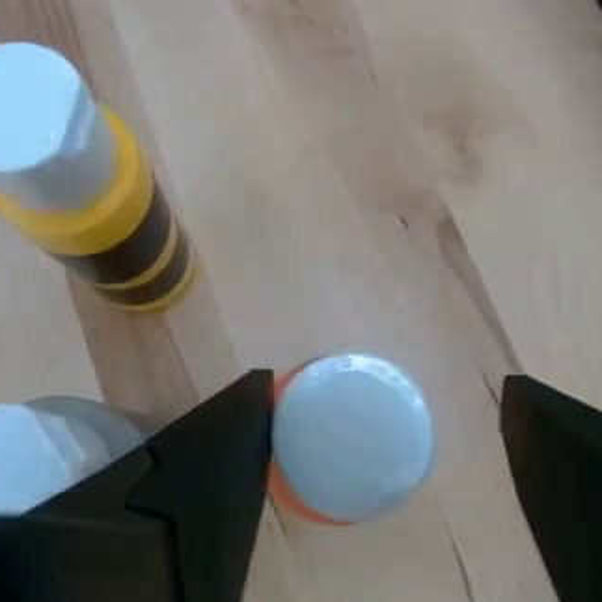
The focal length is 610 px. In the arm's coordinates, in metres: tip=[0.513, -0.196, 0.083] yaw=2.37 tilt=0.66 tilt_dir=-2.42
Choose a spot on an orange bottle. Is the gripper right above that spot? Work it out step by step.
Orange bottle: at (347, 438)
Spot straight below the gripper: (393, 397)
Offset right in the picture ≈ -0.009 m
Offset up in the picture ≈ -0.008 m
Picture right, in the arm's axes = (cos(yaw), sin(yaw)) = (cos(2.37), sin(2.37)) = (-0.717, 0.697)
Picture up, in the arm's axes = (-sin(yaw), cos(yaw)) = (-0.697, -0.717)
Move = offset right × picture right + offset up × picture up = -0.009 × (-0.717, 0.697) + (-0.008) × (-0.697, -0.717) = (0.012, -0.001) m
New position = tip + move = (0.513, -0.196) + (0.012, -0.001) = (0.525, -0.197) m
Distance to move = √(0.012² + (-0.001)²) = 0.012 m
Lined up (within 0.02 m)? 0.012 < 0.02, so yes
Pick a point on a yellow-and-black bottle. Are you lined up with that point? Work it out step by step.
Yellow-and-black bottle: at (71, 176)
Spot straight below the gripper: (393, 397)
Offset right in the picture ≈ -0.062 m
Offset up in the picture ≈ 0.042 m
Picture right, in the arm's axes = (cos(yaw), sin(yaw)) = (cos(2.37), sin(2.37)) = (-0.717, 0.697)
Picture up, in the arm's axes = (-sin(yaw), cos(yaw)) = (-0.697, -0.717)
Move = offset right × picture right + offset up × picture up = -0.062 × (-0.717, 0.697) + 0.042 × (-0.697, -0.717) = (0.015, -0.073) m
New position = tip + move = (0.513, -0.196) + (0.015, -0.073) = (0.528, -0.269) m
Distance to move = √(0.015² + (-0.073)²) = 0.075 m
Lined up (within 0.02 m)? 0.075 ≥ 0.02, so no
